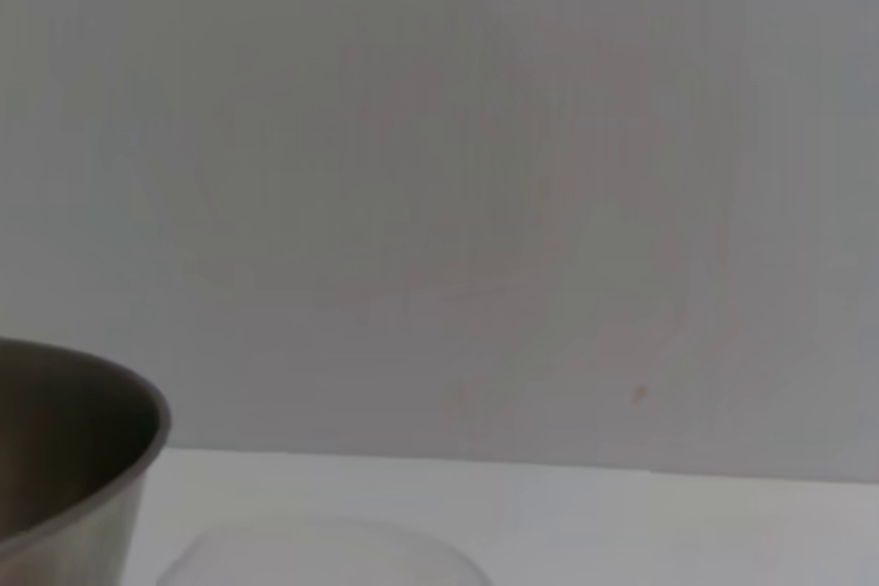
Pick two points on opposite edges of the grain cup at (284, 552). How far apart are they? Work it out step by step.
Actual size ≈ 10.8 cm
Opposite edges: (182, 552), (460, 552)
Size in the image = 460 - 182 = 278 px
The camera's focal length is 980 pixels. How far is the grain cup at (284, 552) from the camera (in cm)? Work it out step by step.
Distance from the camera = focal length × actual size / size in the image = 980 × 10.8 / 278 = 38.1 cm
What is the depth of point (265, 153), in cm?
45.9
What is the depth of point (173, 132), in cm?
45.8
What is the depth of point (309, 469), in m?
0.471
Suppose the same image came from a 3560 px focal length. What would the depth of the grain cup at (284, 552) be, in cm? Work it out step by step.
Distance from the camera = focal length × actual size / size in the image = 3560 × 10.8 / 278 = 138.3 cm
